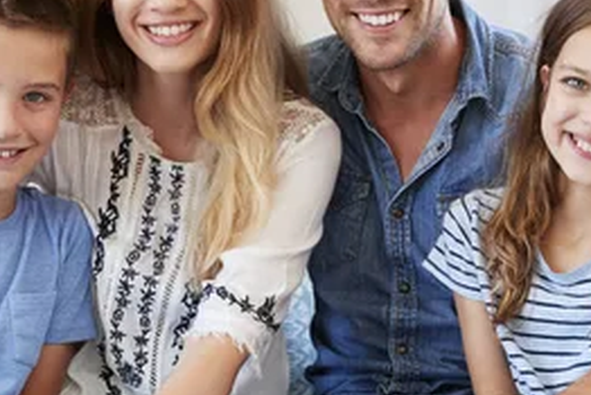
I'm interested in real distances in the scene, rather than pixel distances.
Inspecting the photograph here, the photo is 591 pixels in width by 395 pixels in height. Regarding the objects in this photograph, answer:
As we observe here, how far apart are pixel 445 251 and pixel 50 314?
1.48 ft

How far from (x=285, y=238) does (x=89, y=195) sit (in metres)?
0.24

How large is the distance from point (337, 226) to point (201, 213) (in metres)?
0.23

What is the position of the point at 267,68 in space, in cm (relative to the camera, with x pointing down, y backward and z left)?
(-15, -180, 3)

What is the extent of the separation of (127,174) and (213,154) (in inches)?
4.0

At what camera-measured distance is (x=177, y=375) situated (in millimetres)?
1623

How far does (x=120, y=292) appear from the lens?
68.2 inches

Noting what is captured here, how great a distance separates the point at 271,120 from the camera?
177 centimetres

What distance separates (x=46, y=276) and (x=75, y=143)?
18 centimetres

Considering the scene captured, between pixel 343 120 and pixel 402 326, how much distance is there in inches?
10.8

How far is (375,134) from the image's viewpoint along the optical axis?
193 centimetres

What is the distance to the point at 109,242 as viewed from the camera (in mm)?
1761

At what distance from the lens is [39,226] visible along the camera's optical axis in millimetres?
1732

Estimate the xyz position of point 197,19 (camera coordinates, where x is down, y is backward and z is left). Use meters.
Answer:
(-0.20, -1.76, 0.11)

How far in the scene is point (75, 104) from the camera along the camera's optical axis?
6.00ft

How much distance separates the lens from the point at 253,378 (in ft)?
5.85

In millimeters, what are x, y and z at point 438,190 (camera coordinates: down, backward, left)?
(-8, -1899, -177)

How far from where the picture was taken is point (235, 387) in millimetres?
1779
